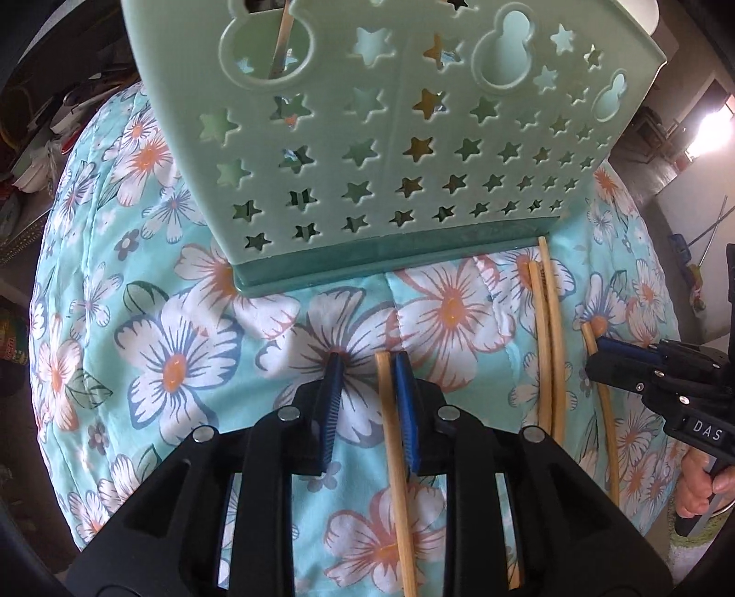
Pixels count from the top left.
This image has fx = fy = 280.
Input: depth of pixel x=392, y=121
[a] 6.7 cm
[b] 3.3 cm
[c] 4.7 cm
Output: a
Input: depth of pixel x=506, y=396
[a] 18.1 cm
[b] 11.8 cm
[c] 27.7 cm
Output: b
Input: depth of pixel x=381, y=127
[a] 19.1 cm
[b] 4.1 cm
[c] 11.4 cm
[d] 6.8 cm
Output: d
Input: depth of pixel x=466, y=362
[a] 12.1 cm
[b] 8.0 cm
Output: a
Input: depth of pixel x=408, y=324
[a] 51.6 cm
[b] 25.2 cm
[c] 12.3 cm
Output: c
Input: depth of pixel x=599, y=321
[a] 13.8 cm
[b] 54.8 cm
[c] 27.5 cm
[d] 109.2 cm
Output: a
